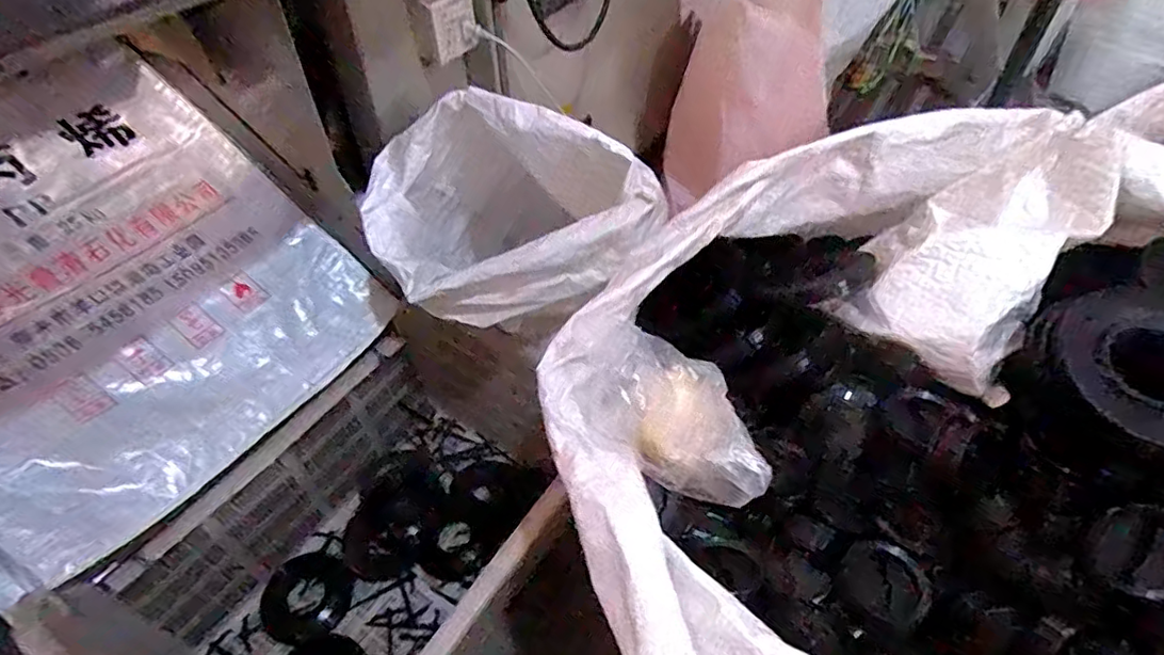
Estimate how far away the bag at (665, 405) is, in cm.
51.4
